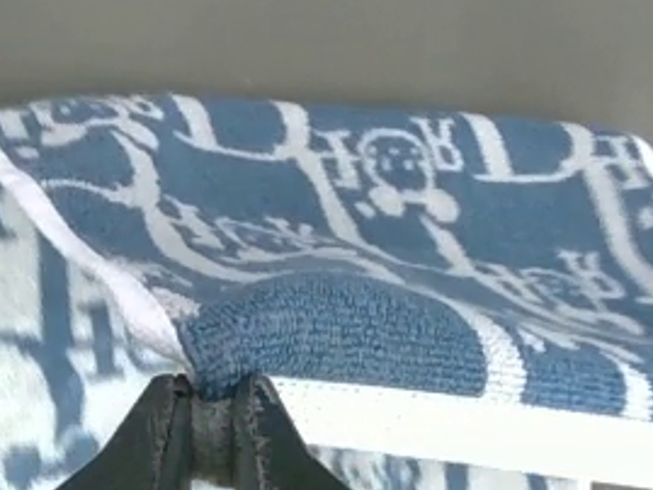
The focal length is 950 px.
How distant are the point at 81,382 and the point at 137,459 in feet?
0.661

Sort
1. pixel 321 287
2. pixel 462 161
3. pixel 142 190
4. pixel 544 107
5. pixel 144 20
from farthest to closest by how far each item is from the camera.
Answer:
pixel 544 107 → pixel 462 161 → pixel 144 20 → pixel 142 190 → pixel 321 287

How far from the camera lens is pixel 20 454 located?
0.285 m

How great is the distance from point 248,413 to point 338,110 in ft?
0.740

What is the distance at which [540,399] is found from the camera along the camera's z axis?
192 mm

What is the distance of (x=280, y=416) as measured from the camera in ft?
0.406

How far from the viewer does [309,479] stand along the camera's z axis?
100mm

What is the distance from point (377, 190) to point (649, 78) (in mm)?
169

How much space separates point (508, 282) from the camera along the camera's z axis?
0.307 metres

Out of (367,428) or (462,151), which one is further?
(462,151)

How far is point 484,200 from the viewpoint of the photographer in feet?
1.118

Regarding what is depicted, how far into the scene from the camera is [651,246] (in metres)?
0.343

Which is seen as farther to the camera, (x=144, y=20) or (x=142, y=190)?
(x=144, y=20)

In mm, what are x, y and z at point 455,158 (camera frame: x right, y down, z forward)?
(45, -30, 349)

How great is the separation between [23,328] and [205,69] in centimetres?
10.9

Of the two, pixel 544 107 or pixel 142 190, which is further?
pixel 544 107

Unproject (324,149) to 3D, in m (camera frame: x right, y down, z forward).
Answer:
(-0.002, -0.033, 0.331)

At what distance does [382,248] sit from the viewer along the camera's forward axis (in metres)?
0.310

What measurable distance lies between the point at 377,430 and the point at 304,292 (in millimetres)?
28

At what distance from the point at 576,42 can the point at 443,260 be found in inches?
5.83

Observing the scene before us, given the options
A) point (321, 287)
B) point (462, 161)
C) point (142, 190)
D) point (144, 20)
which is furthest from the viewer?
point (462, 161)

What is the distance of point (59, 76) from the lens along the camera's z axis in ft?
0.990

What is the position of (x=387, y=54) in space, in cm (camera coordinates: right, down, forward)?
(2.2, -7.1, 36.5)
